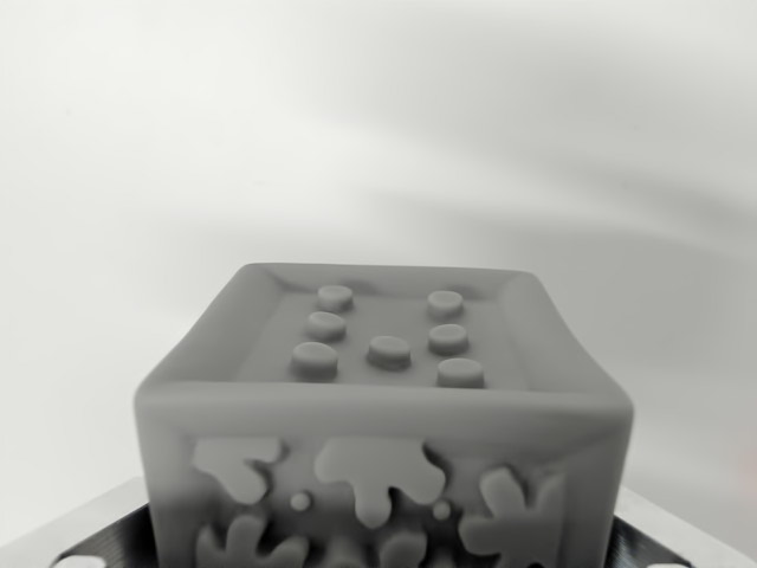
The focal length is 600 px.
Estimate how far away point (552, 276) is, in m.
0.230
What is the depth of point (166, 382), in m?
0.072
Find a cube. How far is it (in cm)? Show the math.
Location: (369, 417)
Edges: (136, 415), (632, 415)
Size in pixels = 632 − 136 = 496 px
Physical size ≈ 5.9 cm
Depth = focal length × physical size ÷ size in pixels = 600 × 5.9 ÷ 496 = 7.1 cm
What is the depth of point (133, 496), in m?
0.087
